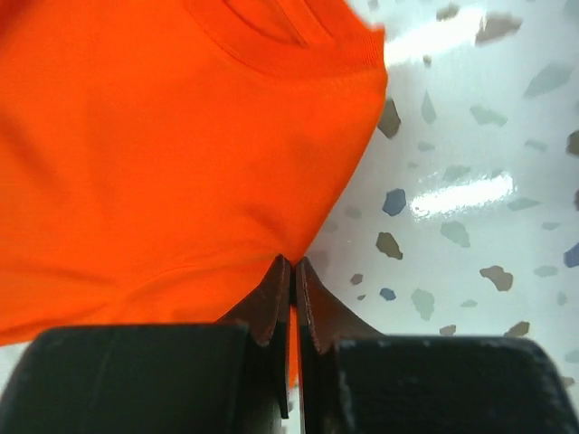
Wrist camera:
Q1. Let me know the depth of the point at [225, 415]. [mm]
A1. 33 mm

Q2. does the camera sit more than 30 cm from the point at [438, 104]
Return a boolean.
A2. false

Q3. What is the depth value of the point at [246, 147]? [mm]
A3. 189 mm

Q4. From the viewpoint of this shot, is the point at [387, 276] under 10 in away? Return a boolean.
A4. true

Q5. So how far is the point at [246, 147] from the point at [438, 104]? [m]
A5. 0.101 m

